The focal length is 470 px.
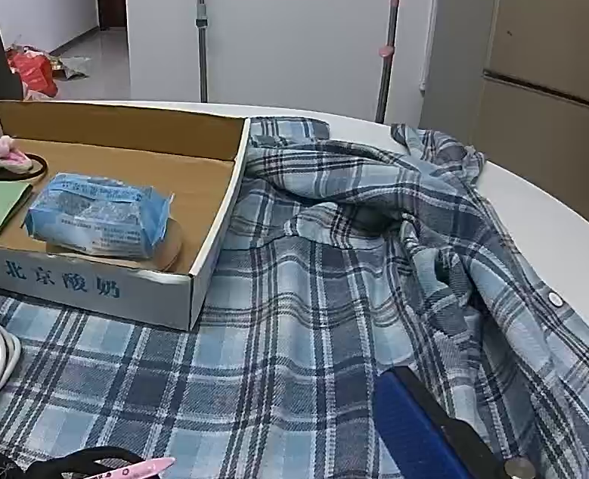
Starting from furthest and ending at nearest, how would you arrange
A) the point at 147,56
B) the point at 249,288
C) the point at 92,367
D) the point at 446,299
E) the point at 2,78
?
1. the point at 147,56
2. the point at 2,78
3. the point at 249,288
4. the point at 446,299
5. the point at 92,367

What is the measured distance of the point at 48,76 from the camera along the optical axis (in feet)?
7.18

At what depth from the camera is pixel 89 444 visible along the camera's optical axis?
0.17m

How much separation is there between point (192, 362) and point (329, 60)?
4.258 ft

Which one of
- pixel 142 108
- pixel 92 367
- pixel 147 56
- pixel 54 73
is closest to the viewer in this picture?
pixel 92 367

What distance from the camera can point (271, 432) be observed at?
191 mm

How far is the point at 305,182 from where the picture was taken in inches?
13.37

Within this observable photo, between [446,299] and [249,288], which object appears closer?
[446,299]

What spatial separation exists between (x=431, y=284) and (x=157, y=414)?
14.9 cm

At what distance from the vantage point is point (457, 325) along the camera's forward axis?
0.23m

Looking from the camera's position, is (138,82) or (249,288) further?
(138,82)

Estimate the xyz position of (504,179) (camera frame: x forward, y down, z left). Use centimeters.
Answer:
(44.0, -5.8, -21.9)

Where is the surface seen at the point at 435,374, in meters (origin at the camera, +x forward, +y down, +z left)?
(0.214, 0.064, -0.071)

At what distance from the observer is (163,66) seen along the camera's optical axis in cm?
136.8

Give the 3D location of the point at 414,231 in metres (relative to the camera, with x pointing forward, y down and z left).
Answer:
(0.273, -0.005, -0.073)

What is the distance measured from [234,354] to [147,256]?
71 mm

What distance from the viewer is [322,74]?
138.2 centimetres

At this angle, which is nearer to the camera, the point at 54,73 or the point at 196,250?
the point at 196,250

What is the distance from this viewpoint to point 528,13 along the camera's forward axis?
0.80 meters

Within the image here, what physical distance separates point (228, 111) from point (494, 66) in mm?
681

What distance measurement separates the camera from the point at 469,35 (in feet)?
3.21

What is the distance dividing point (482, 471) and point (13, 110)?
426 millimetres

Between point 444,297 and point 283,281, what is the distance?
3.49 inches
